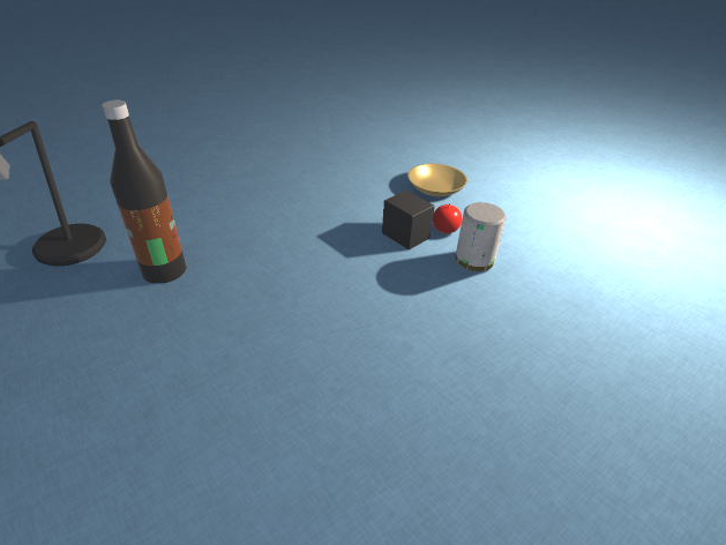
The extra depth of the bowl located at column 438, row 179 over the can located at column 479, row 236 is 0.316 m.
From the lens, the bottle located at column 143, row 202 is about 0.733 m away.
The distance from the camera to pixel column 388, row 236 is 0.960 m.
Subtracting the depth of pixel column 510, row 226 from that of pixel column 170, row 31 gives 1.152 m.
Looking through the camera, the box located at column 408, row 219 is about 0.895 m away.
